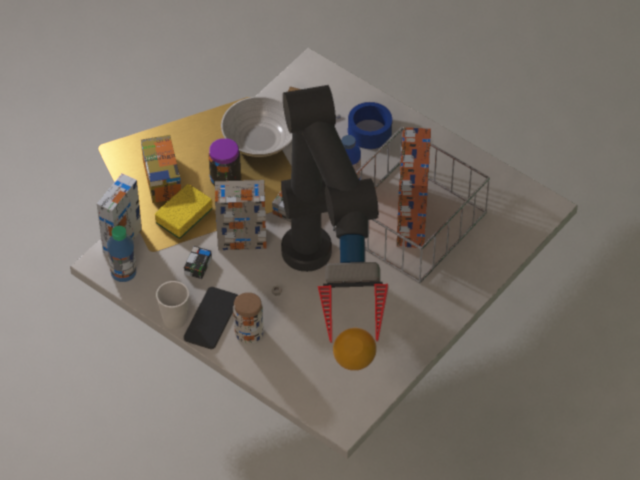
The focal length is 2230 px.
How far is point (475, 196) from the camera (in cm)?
476.8
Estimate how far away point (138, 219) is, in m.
4.81
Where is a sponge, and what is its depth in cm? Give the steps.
Location: (183, 211)
Opposite edges: (165, 228), (203, 193)
Size in pixels = √((203 − 165)² + (228 − 193)²) = 52 px
True size ≈ 11.8 cm
Distance = focal length × true size / size in pixels = 2230 × 11.8 / 52 = 506.0 cm
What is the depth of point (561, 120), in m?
5.95
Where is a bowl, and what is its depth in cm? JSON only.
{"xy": [257, 126], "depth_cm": 502.5}
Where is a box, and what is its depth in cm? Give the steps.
Location: (197, 262)
Opposite edges: (191, 276), (203, 249)
Size in pixels = √((203 − 191)² + (276 − 249)²) = 30 px
True size ≈ 6.7 cm
Distance = focal length × true size / size in pixels = 2230 × 6.7 / 30 = 498.0 cm
